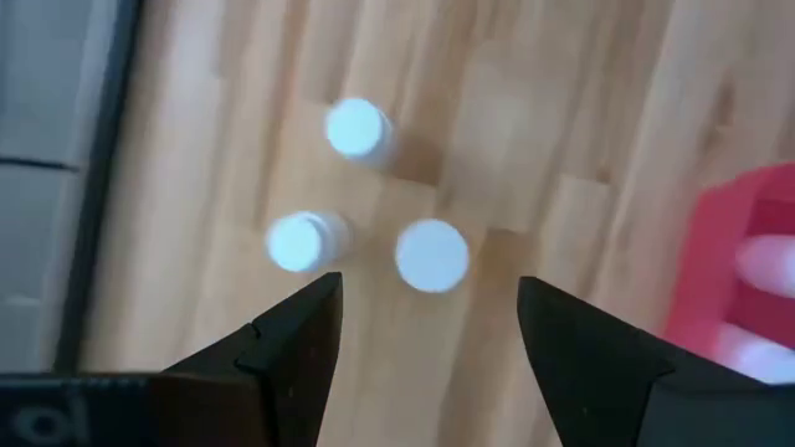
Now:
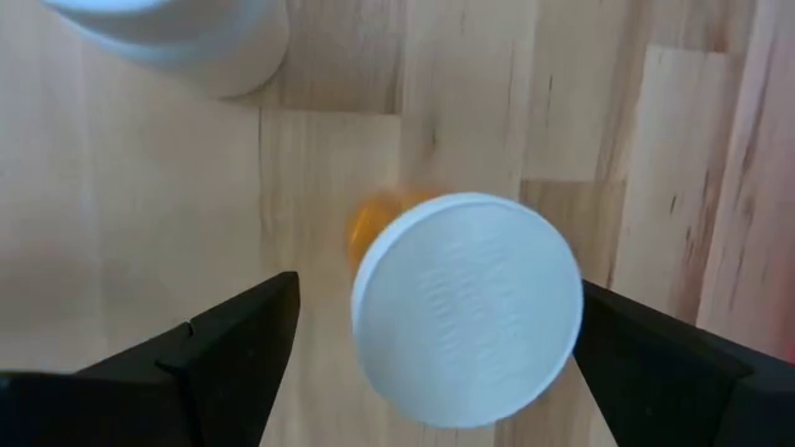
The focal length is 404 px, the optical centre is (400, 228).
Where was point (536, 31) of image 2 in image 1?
[504, 161]
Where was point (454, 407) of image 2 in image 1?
[409, 274]
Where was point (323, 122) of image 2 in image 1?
[405, 184]
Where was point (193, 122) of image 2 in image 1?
[358, 175]
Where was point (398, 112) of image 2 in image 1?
[436, 185]
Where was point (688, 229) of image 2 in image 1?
[581, 271]
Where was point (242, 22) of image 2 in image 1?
[379, 153]
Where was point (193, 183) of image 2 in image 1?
[352, 197]
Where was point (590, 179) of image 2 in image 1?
[524, 231]
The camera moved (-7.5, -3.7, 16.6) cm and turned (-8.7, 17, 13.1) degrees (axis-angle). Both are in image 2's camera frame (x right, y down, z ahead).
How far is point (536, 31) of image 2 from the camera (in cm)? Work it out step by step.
Match in image 1: (504, 161)
Lens distortion: small
Without the rotation = (504, 161) rotated by (8.7, -17, -13.1) degrees = (359, 90)
Disparity in x = 359 − 536 = -177 px
Pixels from centre = 359 − 400 = -41 px
Depth = (focal length × move right − pixels from centre × move ahead) ÷ disparity = (404 × (-7.5) − (-41) × 16.6) ÷ (-177) = (-3030 − (-680.6)) ÷ (-177) = -2349.4 ÷ (-177) = 13.3 cm
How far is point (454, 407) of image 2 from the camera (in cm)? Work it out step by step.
Match in image 1: (409, 274)
Lens distortion: small
Without the rotation = (409, 274) rotated by (8.7, -17, -13.1) degrees = (291, 224)
Disparity in y = 224 − 407 = -183 px
Pixels from centre = 224 − 228 = -4 px
Depth = (focal length × move down − pixels from centre × move ahead) ÷ disparity = (404 × (-3.7) − (-4) × 16.6) ÷ (-183) = (-1494.8 − (-66.4)) ÷ (-183) = -1428.4 ÷ (-183) = 7.8 cm
